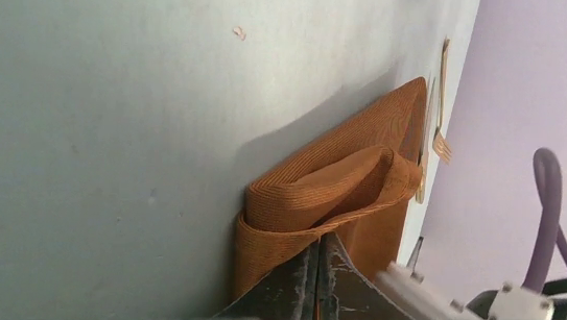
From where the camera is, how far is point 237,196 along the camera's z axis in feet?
0.346

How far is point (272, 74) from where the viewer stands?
0.345ft

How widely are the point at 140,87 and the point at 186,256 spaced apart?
0.038m

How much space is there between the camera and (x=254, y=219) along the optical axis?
4.37 inches

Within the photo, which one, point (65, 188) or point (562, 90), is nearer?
point (65, 188)

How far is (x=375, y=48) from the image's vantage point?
0.180 m

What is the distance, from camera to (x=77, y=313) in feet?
0.224

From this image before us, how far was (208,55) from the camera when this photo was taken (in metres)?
0.082

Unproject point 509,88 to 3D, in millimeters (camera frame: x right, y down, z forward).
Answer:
(327, -105, 627)

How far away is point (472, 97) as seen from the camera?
0.655m

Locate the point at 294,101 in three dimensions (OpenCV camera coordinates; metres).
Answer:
(0.003, -0.015, 0.121)

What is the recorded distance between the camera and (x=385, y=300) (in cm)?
8.3

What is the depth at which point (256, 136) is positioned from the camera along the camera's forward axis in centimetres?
10.6

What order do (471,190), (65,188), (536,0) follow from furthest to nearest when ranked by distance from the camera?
(471,190) > (536,0) > (65,188)

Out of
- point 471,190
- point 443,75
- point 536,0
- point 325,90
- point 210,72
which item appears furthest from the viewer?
point 471,190

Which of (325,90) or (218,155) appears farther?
(325,90)

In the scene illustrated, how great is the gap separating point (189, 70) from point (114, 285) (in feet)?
0.123

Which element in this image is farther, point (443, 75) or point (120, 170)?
point (443, 75)

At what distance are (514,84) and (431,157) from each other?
8.64 inches

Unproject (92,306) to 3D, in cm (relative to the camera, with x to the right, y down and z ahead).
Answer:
(-2.9, 2.3, 7.1)

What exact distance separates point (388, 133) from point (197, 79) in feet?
0.397

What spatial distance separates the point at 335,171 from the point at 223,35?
6.0 centimetres

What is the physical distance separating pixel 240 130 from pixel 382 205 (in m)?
0.066
